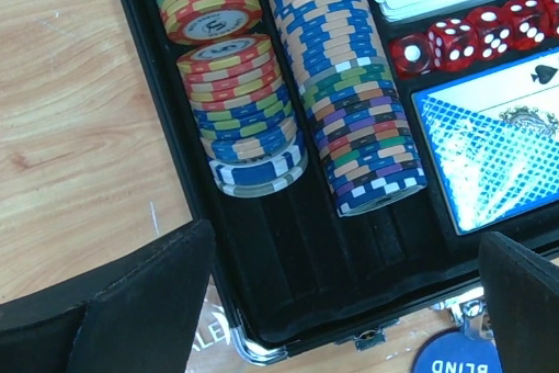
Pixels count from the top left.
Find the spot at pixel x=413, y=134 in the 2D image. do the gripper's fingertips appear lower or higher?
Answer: lower
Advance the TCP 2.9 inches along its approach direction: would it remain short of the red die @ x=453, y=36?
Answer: yes
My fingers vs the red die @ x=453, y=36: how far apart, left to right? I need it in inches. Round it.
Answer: right 2 inches
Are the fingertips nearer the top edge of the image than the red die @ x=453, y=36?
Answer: no
